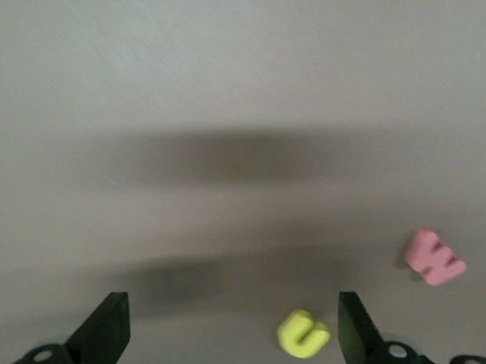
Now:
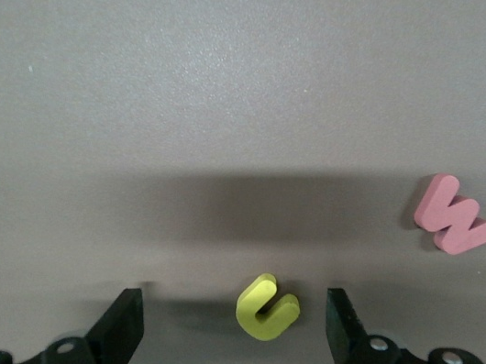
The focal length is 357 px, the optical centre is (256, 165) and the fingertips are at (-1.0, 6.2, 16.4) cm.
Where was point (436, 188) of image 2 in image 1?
[421, 241]
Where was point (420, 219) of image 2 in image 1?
[410, 263]
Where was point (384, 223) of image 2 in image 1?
[383, 263]
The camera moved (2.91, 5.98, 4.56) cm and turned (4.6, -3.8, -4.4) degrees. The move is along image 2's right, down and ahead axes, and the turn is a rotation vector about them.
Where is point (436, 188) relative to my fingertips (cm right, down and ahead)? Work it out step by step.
Match in image 1: (421, 241)
Lens distortion: small
Without the rotation = (421, 241) rotated by (-4.6, 3.8, 4.4) degrees = (447, 289)
Shift in y = 289 - 188 = 101 px
Pixels from centre = 289 - 165 = 124 px
Depth = (focal length * move down - pixels from centre * move ahead) / shift = (357 * 5.98 - 124 * 4.56) / 101 = (2134.86 - 565.44) / 101 = 1569.42 / 101 = 15.5 cm
Right of the camera = (x - centre x) * depth / focal length = (436 - 256) * 15.5 / 357 = 7.8 cm
Down from the camera = (y - centre y) * depth / focal length = (188 - 165) * 15.5 / 357 = 1.0 cm
Offset = (right, down, depth) - fingertips = (7.8, 1.0, 15.5) - (-1.0, 6.2, 16.4) = (8.8, -5.2, -0.9) cm
Is that point where the fingertips would close? no
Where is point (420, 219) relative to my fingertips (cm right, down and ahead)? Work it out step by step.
Match in image 1: (410, 263)
Lens distortion: small
Without the rotation = (410, 263) rotated by (-4.6, 3.8, 4.4) degrees = (434, 312)
Shift in y = 312 - 219 = 93 px
Pixels from centre = 312 - 165 = 147 px
Depth = (focal length * move down - pixels from centre * move ahead) / shift = (357 * 5.98 - 147 * 4.56) / 93 = (2134.86 - 670.32) / 93 = 1464.54 / 93 = 15.7 cm
Right of the camera = (x - centre x) * depth / focal length = (420 - 256) * 15.7 / 357 = 7.2 cm
Down from the camera = (y - centre y) * depth / focal length = (219 - 165) * 15.7 / 357 = 2.4 cm
Offset = (right, down, depth) - fingertips = (7.2, 2.4, 15.7) - (-1.0, 6.2, 16.4) = (8.2, -3.8, -0.7) cm
Is that point where the fingertips would close? no
